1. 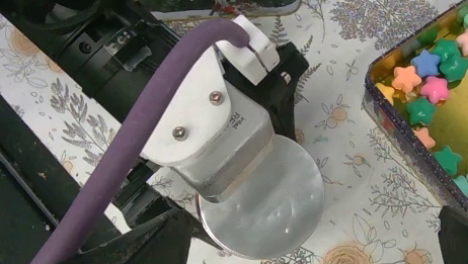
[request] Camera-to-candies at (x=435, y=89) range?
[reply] 33.3cm.
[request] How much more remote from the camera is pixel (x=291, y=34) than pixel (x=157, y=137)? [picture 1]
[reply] Roughly 21.9cm farther from the camera.
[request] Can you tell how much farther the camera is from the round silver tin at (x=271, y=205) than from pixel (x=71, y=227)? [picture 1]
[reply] Approximately 16.8cm.
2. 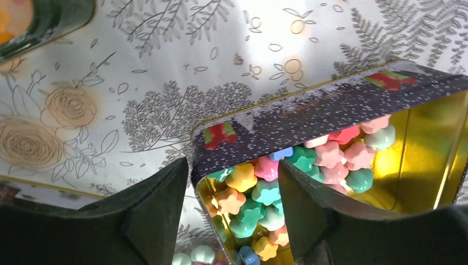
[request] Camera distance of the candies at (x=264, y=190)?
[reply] About 18.2cm from the camera.
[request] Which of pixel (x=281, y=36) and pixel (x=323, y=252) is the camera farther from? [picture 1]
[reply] Pixel (x=281, y=36) is farther.
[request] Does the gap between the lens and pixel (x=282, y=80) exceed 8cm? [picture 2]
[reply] Yep.
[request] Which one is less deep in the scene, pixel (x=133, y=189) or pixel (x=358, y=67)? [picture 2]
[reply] Closer: pixel (x=133, y=189)
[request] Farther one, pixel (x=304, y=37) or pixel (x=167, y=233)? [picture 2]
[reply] Pixel (x=304, y=37) sits farther back.
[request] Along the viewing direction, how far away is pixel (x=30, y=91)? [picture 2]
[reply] Around 13.6cm.
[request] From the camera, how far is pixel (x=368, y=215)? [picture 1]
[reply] It's 33.2cm away.
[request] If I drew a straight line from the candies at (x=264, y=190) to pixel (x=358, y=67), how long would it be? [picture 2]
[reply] My estimate is 11.2cm.
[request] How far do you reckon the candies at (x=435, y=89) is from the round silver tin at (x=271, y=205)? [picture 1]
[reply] ~16.8cm
